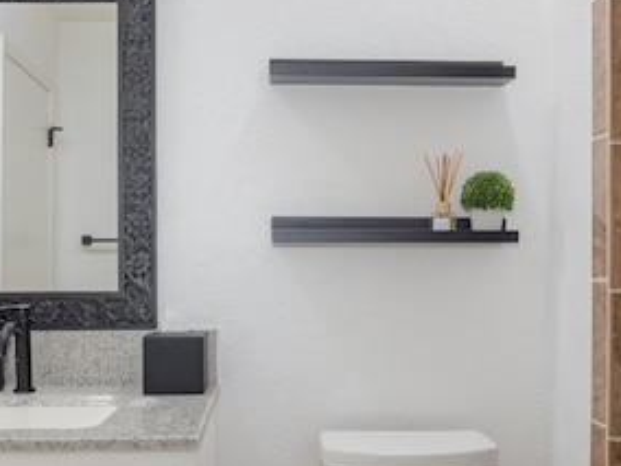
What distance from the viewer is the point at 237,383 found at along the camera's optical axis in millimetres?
1984

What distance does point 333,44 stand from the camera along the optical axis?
2036 mm

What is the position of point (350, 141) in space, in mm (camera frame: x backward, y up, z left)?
(-2027, 233, -103)

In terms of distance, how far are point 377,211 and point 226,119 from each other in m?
0.45

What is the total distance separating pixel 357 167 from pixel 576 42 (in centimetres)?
59

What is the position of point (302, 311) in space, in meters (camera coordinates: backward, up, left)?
(-2.00, -0.20, 0.02)

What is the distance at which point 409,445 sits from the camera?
178cm

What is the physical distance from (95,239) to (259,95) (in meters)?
0.55

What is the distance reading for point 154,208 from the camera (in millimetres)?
1953

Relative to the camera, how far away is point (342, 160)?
2025 mm

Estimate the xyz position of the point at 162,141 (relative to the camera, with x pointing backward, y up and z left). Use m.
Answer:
(-2.00, 0.23, 0.38)

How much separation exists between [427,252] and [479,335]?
0.25m

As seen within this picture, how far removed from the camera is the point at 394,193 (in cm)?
203

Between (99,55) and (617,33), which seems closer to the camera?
(617,33)

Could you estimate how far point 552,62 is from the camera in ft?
6.55

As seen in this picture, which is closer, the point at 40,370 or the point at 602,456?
the point at 602,456

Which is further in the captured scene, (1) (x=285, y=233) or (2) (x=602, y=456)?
(1) (x=285, y=233)

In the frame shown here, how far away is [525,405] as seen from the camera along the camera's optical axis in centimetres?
201

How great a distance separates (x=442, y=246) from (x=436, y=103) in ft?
1.20

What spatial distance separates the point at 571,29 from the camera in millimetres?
1842

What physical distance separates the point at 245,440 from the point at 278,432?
0.29 feet
